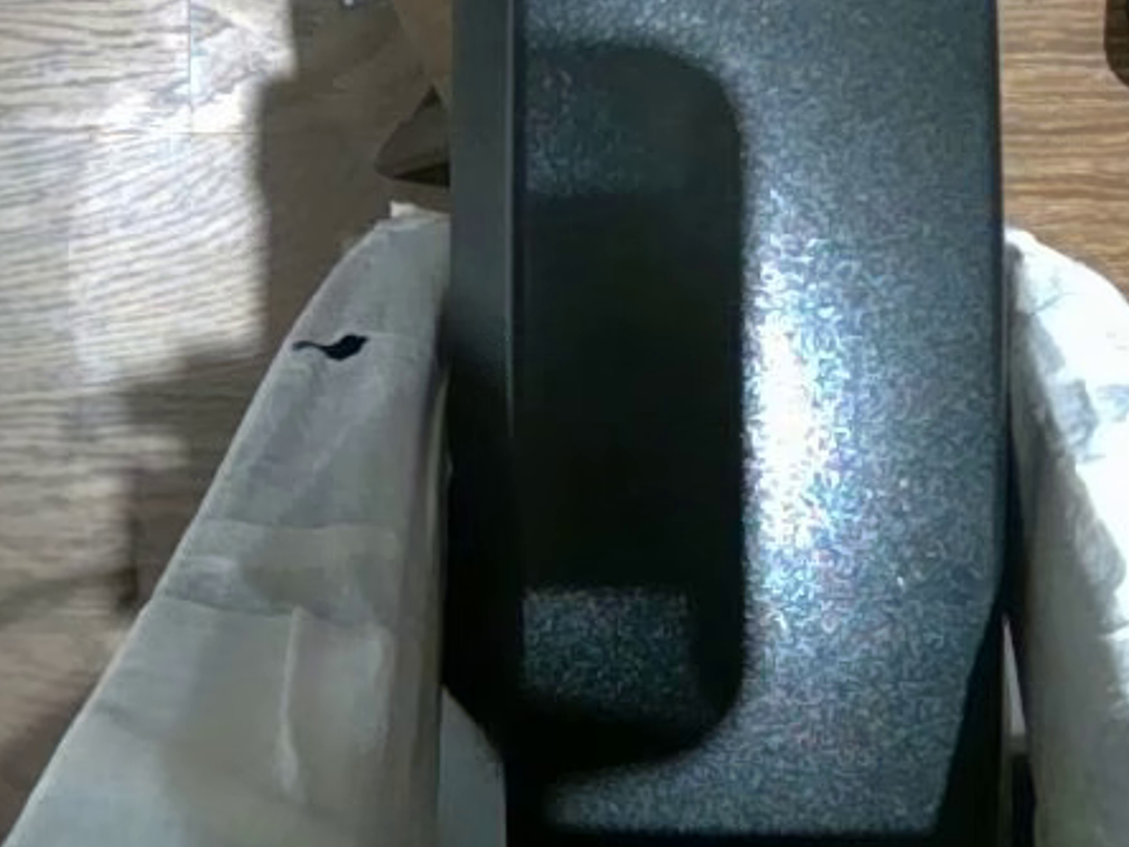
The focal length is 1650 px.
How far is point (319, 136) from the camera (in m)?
0.88
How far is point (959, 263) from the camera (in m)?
0.10
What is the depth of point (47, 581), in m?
0.87
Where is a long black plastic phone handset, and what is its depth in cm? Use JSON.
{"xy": [713, 59], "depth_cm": 9.7}
